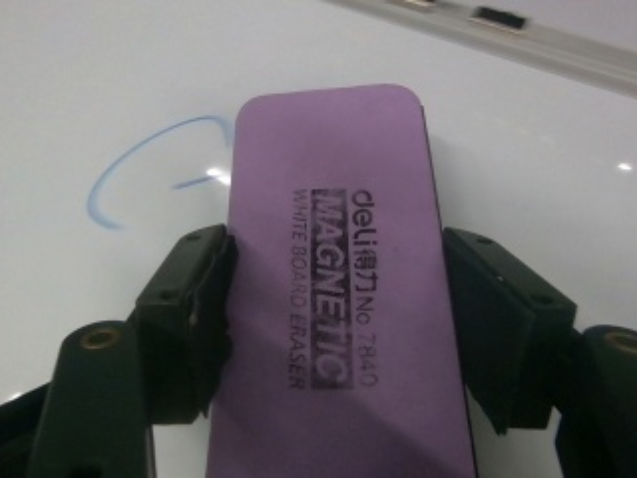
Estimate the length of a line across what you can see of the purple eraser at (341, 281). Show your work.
Real span ≈ 4.1 cm
Endpoints: (233, 281), (446, 281)
Span in the image = 446 - 233 = 213 px
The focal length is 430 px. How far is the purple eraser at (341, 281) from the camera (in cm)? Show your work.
Depth = focal length · real span / span in the image = 430 · 4.1 / 213 = 8.3 cm
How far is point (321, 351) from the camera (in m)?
0.079
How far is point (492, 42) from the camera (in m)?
0.153
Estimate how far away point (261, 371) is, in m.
0.079
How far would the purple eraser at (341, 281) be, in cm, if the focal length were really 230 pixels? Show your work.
Depth = focal length · real span / span in the image = 230 · 4.1 / 213 = 4.4 cm
